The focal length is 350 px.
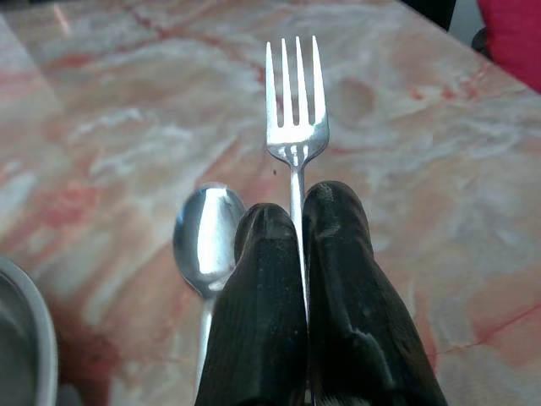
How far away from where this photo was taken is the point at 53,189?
0.229m

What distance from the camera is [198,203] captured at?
173mm

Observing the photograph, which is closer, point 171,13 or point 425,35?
point 425,35

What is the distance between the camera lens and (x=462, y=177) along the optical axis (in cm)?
19.2

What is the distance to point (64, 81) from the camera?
0.359 metres

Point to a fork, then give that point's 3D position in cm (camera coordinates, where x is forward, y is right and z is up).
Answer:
(296, 137), at (12.6, 0.9, 2.4)

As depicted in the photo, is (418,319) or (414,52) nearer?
(418,319)

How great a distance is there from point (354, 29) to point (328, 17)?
51 millimetres

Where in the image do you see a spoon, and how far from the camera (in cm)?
(208,232), 16.1 cm

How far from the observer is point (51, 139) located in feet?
0.903

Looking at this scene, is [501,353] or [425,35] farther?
[425,35]

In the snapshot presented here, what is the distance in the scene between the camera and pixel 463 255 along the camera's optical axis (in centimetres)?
15.7

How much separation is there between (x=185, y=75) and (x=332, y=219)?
297 millimetres

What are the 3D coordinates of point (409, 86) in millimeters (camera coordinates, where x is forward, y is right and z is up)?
(268, 109, 92)

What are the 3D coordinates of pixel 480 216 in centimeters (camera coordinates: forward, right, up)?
(17.2, 10.6, -0.6)

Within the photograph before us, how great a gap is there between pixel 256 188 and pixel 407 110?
12.8 centimetres

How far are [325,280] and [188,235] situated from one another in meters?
0.112

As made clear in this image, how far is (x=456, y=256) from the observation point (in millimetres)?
157

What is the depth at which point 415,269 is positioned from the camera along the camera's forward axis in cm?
15.5
